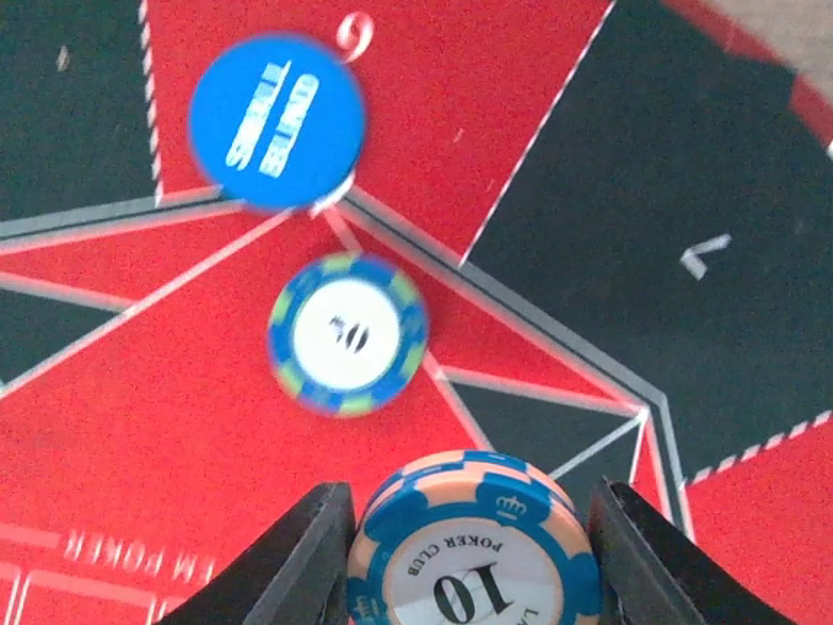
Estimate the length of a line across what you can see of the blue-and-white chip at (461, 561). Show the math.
Real size ≈ 3.8 cm
Edges: (349, 561), (595, 561)
Apparent size = 595 - 349 = 246 px
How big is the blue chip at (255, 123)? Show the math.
Real size ≈ 4.8 cm
Edges: (191, 129), (363, 114)
Apparent size = sqrt((363 - 191)^2 + (129 - 114)^2) = 173 px
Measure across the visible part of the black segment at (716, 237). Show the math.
Real size ≈ 8.8 cm
Edges: (604, 349), (815, 139)
Apparent size = sqrt((815 - 604)^2 + (349 - 139)^2) = 298 px
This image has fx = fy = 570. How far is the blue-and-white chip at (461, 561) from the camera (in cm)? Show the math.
Distance from the camera = focal length * real size / apparent size = 570 * 3.8 / 246 = 8.8 cm
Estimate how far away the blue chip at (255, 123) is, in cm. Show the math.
Distance from the camera = focal length * real size / apparent size = 570 * 4.8 / 173 = 15.8 cm
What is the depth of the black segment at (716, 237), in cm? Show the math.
Distance from the camera = focal length * real size / apparent size = 570 * 8.8 / 298 = 16.8 cm
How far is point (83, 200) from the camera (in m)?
0.157
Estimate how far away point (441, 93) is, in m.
0.161
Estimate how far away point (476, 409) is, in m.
0.157
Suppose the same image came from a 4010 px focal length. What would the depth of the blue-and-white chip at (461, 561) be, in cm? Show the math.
Distance from the camera = focal length * real size / apparent size = 4010 * 3.8 / 246 = 61.9 cm
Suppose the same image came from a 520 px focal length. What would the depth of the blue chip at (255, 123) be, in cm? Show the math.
Distance from the camera = focal length * real size / apparent size = 520 * 4.8 / 173 = 14.4 cm
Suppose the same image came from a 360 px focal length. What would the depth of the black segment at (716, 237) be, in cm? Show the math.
Distance from the camera = focal length * real size / apparent size = 360 * 8.8 / 298 = 10.6 cm
